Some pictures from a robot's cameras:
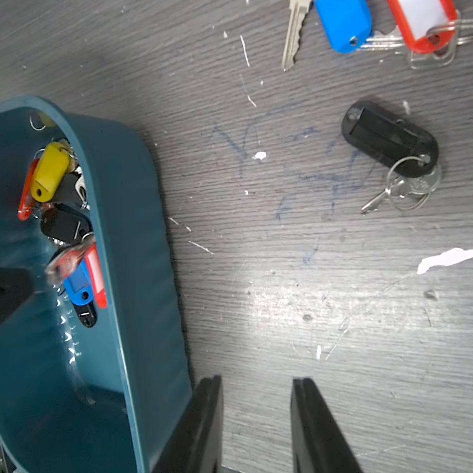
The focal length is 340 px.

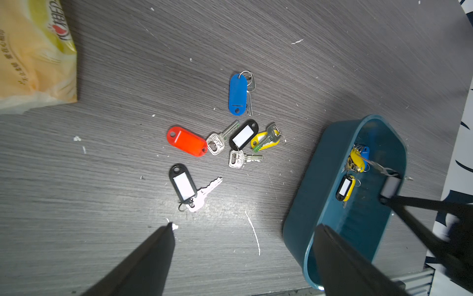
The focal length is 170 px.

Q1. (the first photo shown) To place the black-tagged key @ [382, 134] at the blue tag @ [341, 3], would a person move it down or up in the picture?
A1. up

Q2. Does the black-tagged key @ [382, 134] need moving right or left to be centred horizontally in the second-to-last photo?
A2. left

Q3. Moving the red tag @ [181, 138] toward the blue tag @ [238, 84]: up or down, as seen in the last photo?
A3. up

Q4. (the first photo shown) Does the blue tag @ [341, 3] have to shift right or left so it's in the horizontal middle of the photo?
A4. left

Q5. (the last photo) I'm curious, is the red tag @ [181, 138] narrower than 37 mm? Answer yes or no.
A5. yes

